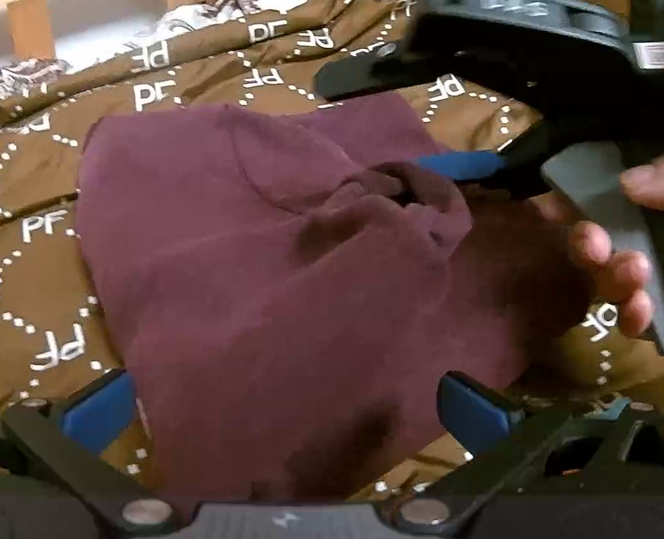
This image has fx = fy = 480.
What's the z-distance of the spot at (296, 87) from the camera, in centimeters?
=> 38.2 cm.
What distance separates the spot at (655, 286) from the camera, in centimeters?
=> 16.8 cm.
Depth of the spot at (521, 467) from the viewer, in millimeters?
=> 72 mm.
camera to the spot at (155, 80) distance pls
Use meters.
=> 0.348 m.
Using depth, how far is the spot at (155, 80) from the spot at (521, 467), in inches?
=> 14.9 in.
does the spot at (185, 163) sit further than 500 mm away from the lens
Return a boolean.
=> False
